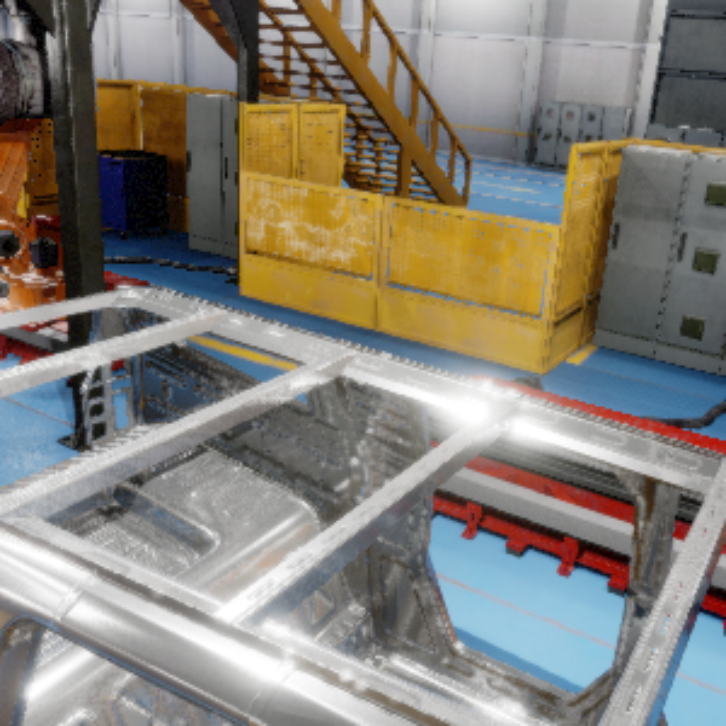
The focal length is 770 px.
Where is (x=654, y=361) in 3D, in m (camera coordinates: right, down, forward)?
(3.20, -0.02, 8.12)

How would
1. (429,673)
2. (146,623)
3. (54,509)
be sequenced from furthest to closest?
(429,673), (54,509), (146,623)

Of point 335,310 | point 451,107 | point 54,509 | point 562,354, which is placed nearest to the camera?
point 54,509

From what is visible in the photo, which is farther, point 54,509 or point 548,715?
point 548,715

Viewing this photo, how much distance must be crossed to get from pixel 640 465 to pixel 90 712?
1742 millimetres

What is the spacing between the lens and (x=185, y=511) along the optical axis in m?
3.15

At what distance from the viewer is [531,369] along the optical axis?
768cm

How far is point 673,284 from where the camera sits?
25.6 ft

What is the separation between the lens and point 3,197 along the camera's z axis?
6976mm

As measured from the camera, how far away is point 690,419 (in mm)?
6557

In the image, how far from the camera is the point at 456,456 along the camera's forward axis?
2.01 metres

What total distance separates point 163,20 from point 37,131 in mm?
24895

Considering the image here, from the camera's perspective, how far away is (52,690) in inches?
92.3

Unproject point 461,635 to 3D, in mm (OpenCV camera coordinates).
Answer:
(535, 1420, 4078)

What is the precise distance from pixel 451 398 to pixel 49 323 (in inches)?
220

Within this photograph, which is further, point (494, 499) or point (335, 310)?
point (335, 310)

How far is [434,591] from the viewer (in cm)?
306

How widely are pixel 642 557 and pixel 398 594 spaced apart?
1.09 m

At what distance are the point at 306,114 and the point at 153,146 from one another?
12.6 ft

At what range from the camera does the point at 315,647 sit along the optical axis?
4.52 feet

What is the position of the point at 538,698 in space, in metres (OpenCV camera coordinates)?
(0.68, 1.26, 2.91)

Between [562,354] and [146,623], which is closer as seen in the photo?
[146,623]

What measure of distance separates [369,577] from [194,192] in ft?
29.9
